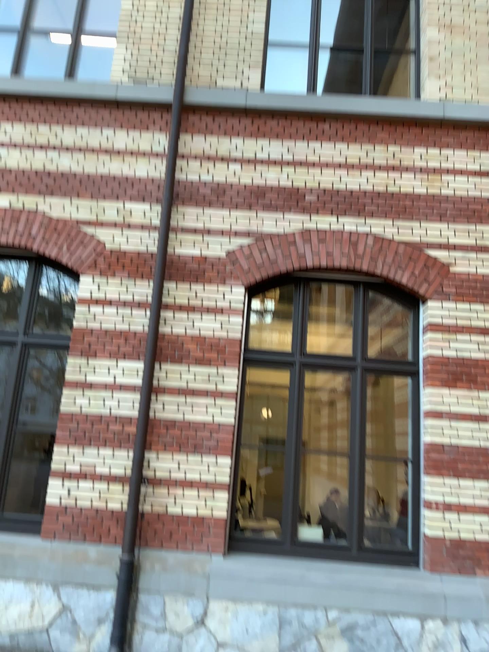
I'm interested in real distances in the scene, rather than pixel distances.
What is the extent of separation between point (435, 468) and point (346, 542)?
3.29 ft

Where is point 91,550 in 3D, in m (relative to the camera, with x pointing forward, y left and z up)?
(4.46, 1.25, -1.91)

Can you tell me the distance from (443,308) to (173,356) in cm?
251

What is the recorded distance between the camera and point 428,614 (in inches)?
169

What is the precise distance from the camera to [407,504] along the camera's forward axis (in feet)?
15.6

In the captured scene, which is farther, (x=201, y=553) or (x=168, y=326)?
(x=168, y=326)

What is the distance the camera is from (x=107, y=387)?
4832 millimetres

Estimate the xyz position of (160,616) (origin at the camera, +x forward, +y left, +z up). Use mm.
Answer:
(4277, 658, -2355)

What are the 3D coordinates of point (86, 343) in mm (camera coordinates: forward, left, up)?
(4934, 1434, -227)

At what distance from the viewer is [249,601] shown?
4.33 m

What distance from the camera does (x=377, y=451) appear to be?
16.3 ft

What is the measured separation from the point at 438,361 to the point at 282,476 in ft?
5.73

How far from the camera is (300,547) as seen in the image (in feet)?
15.2

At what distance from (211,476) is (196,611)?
104cm

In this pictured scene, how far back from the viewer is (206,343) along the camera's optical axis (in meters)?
4.90

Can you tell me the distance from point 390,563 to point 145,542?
2051 mm

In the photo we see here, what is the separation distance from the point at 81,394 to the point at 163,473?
39.8 inches

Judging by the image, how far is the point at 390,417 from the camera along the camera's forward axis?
4980mm

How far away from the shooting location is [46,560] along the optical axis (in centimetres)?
444
